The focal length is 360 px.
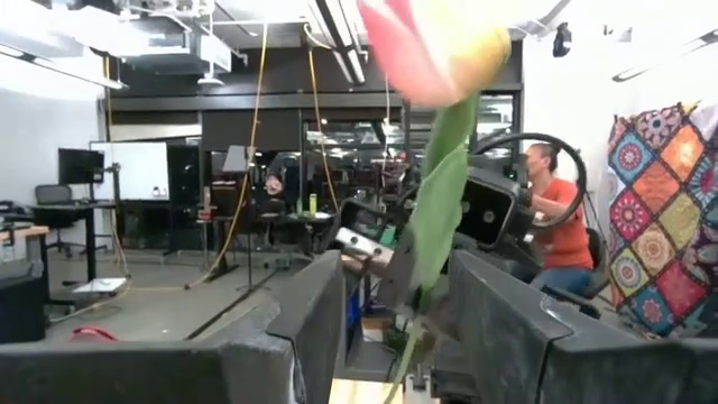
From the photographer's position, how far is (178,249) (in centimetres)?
489.8

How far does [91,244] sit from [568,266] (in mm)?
4208

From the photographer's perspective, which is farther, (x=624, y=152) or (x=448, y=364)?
(x=624, y=152)

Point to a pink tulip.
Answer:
(443,168)

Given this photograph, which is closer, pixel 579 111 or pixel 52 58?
pixel 52 58

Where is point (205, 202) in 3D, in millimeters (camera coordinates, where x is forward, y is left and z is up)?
(4119, 1784, 35)

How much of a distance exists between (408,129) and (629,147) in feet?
7.960

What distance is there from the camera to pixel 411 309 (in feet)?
0.557

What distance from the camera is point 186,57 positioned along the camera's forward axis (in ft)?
13.049

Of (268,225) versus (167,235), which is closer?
(268,225)

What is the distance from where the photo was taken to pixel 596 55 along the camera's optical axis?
4.171 m

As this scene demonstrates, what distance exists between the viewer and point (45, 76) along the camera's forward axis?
367.8 centimetres

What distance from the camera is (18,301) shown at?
8.353 feet

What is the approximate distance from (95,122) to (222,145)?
59.43 inches

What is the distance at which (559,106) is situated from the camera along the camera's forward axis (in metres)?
4.601

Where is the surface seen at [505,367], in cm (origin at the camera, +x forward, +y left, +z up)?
(7.2, -2.8, -3.2)

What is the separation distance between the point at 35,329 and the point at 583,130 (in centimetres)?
568.4

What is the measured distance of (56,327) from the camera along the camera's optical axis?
9.476 feet
